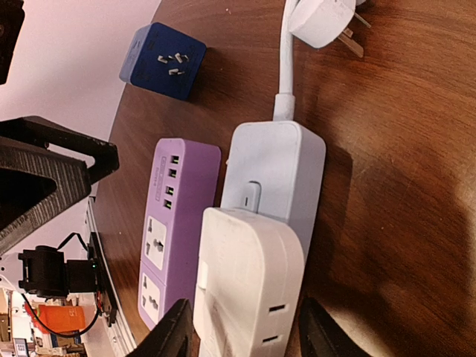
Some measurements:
- If the image is rotated 180 degrees, which side of the blue cube socket seen at <164, 59> does the white adapter plug seen at <251, 258> end up on: left or right?
= left
- If this photo were rotated 90 degrees counterclockwise, would the blue cube socket seen at <164, 59> end up above or below the white adapter plug seen at <251, 258>?
= below
- Switching sharp focus from the blue cube socket seen at <164, 59> to the white adapter plug seen at <251, 258>, should the focus distance move farther or nearer?
= nearer
- Would the blue cube socket seen at <164, 59> need a longer hook than the white adapter plug seen at <251, 258> to pull it in to the camera?
= yes
